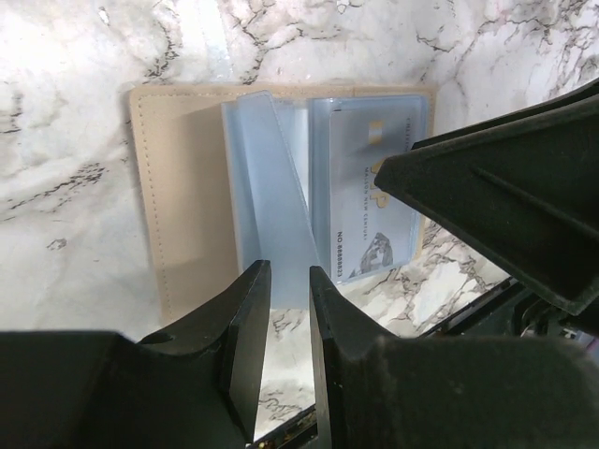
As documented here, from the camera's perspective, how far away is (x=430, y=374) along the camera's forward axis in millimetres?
32

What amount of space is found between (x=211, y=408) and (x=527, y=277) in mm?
106

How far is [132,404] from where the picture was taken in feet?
0.12

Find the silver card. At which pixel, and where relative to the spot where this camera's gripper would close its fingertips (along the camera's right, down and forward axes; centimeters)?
(370, 201), offset (4.1, -3.3, 3.8)

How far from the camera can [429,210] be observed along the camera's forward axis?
0.14m

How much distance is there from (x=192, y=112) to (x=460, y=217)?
0.11 meters

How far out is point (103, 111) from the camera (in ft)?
0.42

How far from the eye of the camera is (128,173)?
0.452 feet

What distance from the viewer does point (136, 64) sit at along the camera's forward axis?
0.423ft

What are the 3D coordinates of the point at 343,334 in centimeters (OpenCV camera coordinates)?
(0.9, 2.3, 7.9)

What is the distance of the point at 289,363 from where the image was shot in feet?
0.69

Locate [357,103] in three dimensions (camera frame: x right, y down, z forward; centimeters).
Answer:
(2.5, -5.8, 16.8)

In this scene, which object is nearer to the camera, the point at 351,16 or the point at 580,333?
the point at 351,16

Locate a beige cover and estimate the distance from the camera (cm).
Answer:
[178,187], 14.8 cm

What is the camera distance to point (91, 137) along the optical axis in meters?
0.13

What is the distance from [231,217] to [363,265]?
0.08 m

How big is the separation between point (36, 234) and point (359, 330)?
0.12m

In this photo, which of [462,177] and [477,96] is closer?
[462,177]

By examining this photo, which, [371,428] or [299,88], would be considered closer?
[371,428]
